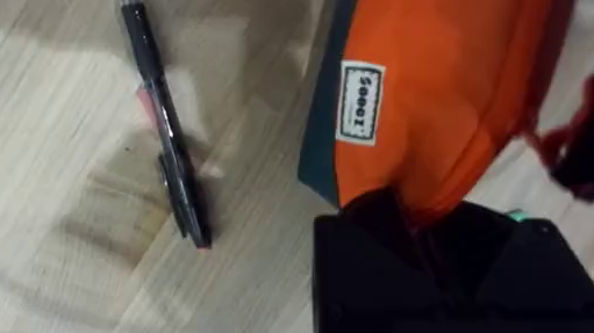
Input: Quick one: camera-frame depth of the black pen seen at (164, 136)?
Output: Maybe 0.217 m.
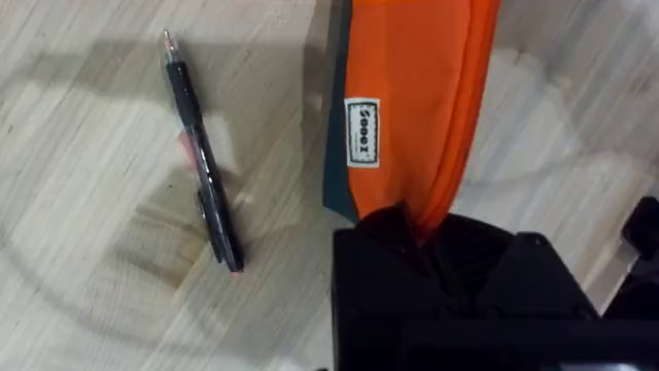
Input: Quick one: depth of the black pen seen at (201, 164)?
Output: Maybe 0.221 m.
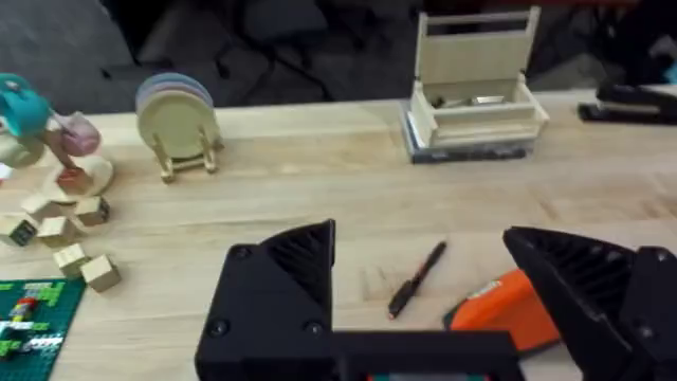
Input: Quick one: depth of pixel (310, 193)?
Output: Maybe 0.591 m.
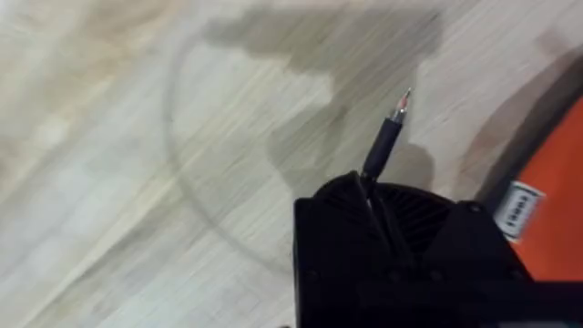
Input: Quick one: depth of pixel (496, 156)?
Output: Maybe 0.251 m.
